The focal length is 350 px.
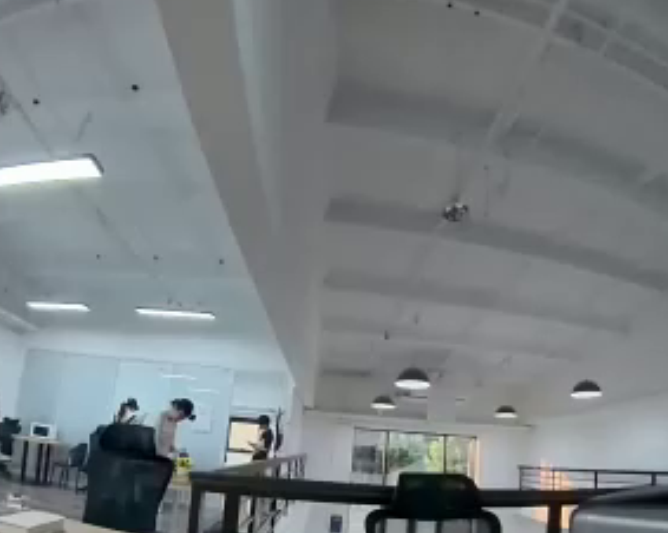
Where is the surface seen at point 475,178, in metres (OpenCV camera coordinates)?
(1.318, -0.898, 3.357)

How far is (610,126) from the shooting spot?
2.434 metres

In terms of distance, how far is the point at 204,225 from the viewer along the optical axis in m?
4.637

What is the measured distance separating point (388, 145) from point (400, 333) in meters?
3.785

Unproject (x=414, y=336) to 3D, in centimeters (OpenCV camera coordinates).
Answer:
(144.0, 121.7, 622.6)

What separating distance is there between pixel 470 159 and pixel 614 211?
5.640ft

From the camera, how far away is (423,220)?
13.154 ft

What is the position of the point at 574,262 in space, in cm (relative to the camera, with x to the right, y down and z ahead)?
(294.8, -20.2, 393.2)

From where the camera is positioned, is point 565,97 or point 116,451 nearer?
point 116,451

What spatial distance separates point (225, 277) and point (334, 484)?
199.12 inches

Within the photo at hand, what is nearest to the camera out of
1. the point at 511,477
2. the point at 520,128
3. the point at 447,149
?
the point at 520,128

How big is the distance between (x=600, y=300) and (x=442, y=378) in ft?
11.077

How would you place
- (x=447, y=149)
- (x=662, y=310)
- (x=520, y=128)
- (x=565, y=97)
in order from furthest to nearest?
(x=662, y=310) → (x=447, y=149) → (x=520, y=128) → (x=565, y=97)

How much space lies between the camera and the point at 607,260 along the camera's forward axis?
3.960m

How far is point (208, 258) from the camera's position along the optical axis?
5.392 m

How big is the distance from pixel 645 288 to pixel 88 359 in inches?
354.96

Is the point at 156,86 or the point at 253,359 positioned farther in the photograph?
the point at 253,359

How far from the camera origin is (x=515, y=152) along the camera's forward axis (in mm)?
2957

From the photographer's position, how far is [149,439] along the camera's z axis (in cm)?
176.9

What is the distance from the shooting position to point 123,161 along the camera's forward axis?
142.56 inches

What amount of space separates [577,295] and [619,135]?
3064 millimetres

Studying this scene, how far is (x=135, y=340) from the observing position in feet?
19.399
